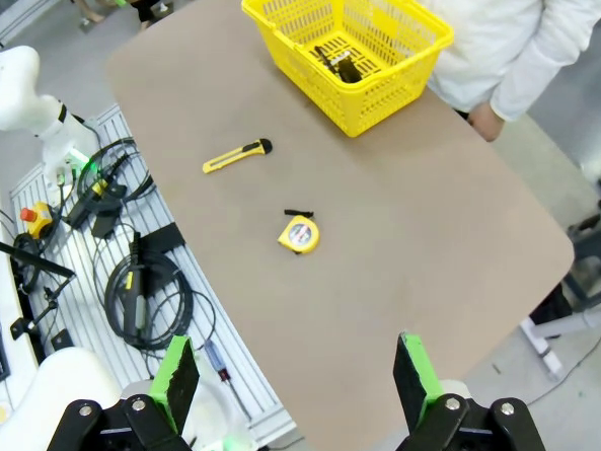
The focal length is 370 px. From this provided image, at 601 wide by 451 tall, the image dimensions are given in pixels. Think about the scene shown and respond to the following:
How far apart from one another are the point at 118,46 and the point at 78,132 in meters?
1.992

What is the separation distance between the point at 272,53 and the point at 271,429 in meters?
0.776

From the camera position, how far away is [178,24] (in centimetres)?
92.5

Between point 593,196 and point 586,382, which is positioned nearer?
point 586,382

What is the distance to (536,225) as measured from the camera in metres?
0.592

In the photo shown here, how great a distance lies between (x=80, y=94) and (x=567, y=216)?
123.39 inches

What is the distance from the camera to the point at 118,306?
0.777m

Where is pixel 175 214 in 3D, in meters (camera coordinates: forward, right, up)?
(0.687, -0.242, 0.022)

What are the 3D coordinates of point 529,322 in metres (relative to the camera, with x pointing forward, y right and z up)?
(1.308, 0.969, -0.405)

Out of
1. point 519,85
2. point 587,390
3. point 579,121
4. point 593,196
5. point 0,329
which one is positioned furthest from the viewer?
point 579,121

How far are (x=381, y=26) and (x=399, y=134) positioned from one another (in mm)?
239

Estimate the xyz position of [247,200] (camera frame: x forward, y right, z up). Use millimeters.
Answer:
(679, -98, 47)

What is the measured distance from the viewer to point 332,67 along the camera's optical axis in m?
0.763

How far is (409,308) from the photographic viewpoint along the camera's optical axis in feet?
1.876

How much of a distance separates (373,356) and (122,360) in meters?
0.561

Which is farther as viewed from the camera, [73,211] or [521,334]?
[521,334]

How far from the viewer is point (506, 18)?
51.8cm

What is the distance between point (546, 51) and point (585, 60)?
222.3cm

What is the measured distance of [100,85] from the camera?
2194 mm

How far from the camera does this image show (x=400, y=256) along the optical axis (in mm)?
605

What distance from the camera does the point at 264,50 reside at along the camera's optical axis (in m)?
0.828

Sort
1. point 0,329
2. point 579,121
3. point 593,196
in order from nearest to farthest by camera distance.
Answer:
1. point 0,329
2. point 593,196
3. point 579,121

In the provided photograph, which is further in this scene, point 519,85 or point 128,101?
point 128,101
